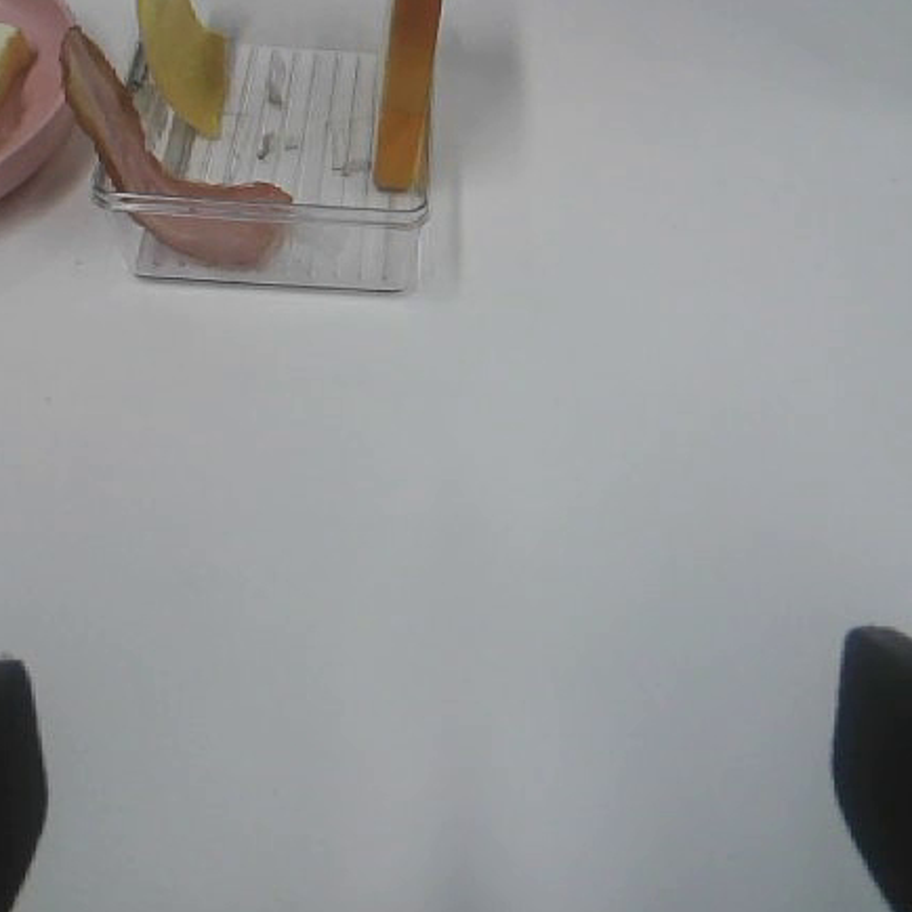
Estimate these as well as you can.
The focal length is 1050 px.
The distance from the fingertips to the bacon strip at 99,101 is 356 mm.
